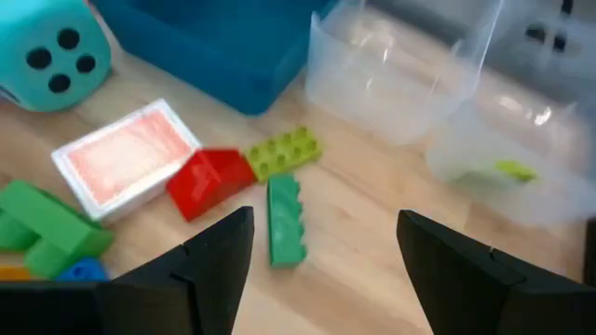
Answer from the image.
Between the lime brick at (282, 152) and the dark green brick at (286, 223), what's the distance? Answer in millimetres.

approximately 74 millimetres

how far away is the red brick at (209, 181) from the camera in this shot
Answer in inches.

approximately 8.5 inches

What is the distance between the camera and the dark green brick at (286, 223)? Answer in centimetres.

approximately 21.0 centimetres

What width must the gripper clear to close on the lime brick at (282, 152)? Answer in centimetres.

approximately 3.4 centimetres

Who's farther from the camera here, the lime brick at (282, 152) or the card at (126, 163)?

the lime brick

